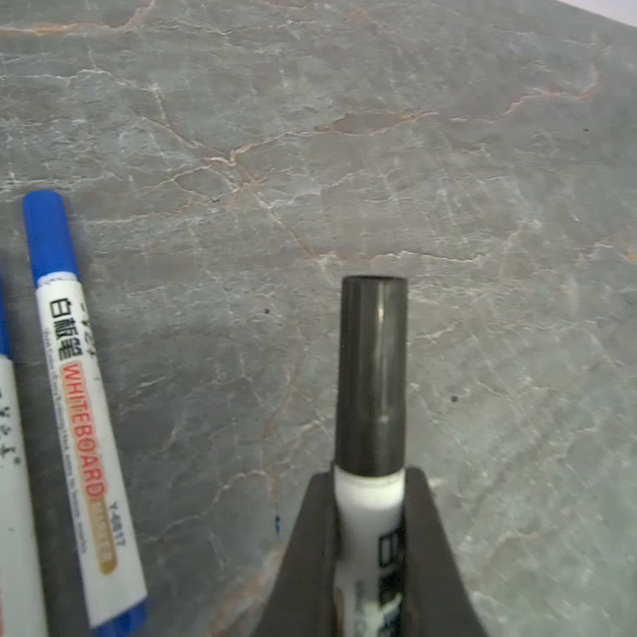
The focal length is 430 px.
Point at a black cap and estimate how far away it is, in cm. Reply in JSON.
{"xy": [371, 416], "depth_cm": 7.7}
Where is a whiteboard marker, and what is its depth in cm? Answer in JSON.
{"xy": [368, 472], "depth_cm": 7.7}
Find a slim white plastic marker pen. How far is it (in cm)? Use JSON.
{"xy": [111, 569], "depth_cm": 11.9}
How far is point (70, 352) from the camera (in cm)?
13.9
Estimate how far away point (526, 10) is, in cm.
42.8
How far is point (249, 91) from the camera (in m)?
0.239
